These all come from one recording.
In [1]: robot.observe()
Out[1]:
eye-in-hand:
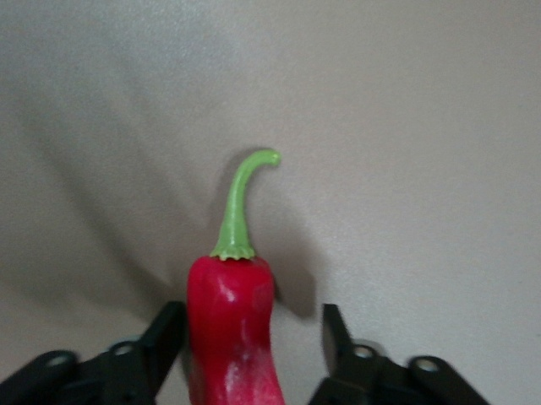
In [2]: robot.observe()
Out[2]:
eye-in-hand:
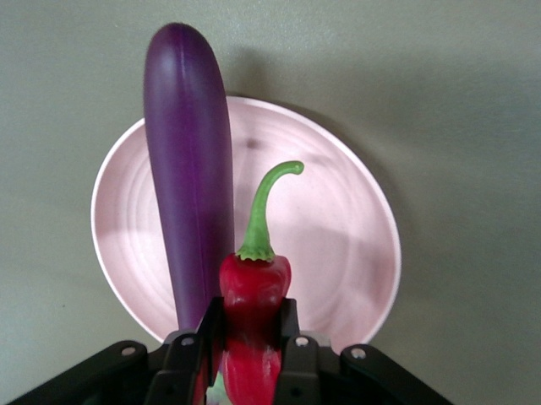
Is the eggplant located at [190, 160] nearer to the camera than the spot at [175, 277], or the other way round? Pretty sure it's the eggplant located at [190, 160].
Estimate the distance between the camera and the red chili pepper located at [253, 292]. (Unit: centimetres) Looks like 14.0 cm.
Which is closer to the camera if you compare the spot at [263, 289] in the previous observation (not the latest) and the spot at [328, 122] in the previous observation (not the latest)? That would be the spot at [263, 289] in the previous observation (not the latest).
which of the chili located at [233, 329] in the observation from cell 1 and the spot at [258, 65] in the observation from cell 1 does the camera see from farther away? The more distant is the spot at [258, 65] in the observation from cell 1.
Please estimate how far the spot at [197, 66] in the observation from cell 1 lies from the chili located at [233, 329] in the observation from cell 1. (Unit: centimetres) Somewhere around 10.9 cm.
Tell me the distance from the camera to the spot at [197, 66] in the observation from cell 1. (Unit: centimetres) 14.0 cm from the camera.
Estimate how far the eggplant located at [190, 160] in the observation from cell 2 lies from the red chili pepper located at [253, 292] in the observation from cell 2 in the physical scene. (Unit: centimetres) Straight line: 6.3 cm.
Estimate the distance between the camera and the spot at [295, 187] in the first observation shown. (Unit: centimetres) Looks like 15.2 cm.
